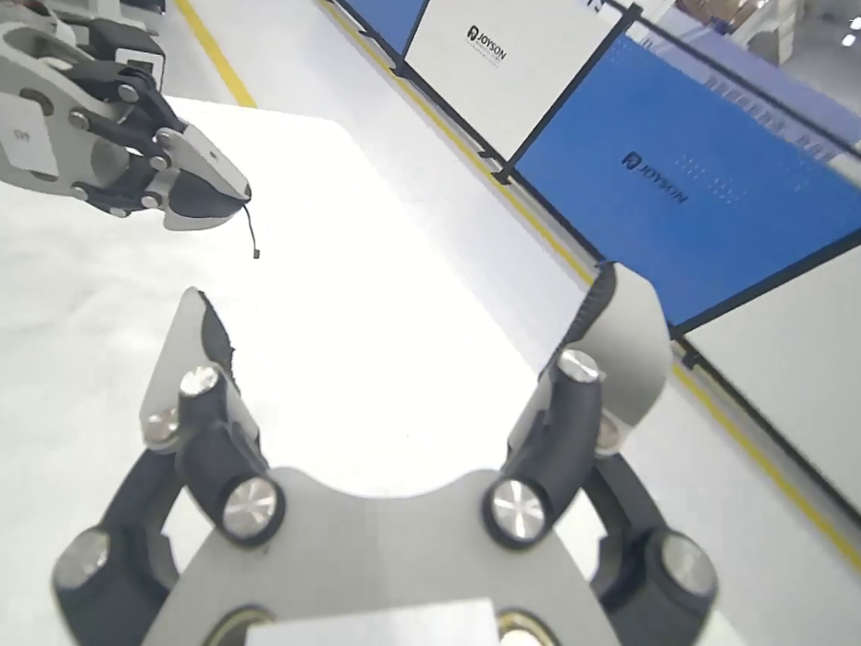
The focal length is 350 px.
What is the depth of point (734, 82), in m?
1.571
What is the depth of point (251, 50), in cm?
207.0
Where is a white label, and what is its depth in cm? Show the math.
Pixel: (18, 119)
Edge pixels: (8, 94), (38, 172)
Size in pixels = sqrt((38 - 8)^2 + (172 - 94)^2) = 84 px
Physical size: about 4.2 cm
Distance from the camera = focal length * physical size / size in pixels = 350 * 4.2 / 84 = 17.5 cm
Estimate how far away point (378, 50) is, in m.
2.950
